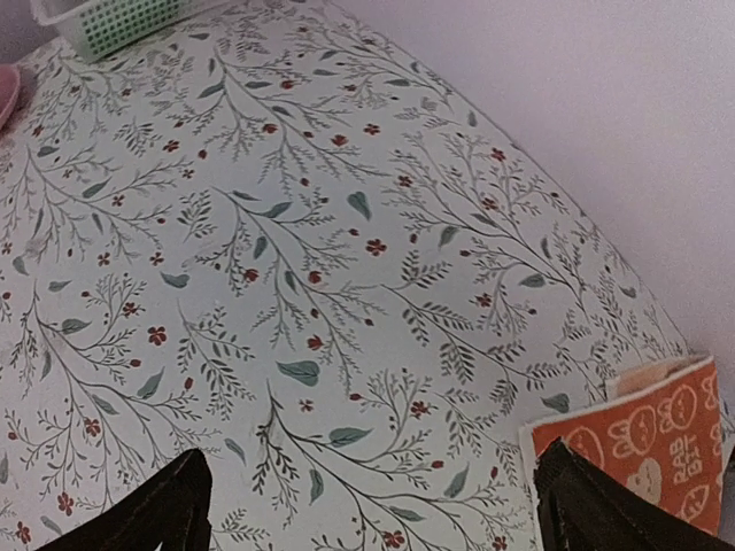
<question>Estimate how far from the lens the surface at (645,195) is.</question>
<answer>330 mm</answer>
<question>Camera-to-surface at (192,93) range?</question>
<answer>386 mm</answer>
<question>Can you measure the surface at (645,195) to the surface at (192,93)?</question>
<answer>509 mm</answer>
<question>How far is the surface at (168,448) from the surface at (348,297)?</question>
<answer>189 mm</answer>
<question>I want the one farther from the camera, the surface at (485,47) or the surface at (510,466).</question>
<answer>the surface at (485,47)</answer>
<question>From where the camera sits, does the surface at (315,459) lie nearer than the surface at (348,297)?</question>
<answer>yes</answer>
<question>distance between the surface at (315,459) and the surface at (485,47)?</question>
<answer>443 mm</answer>
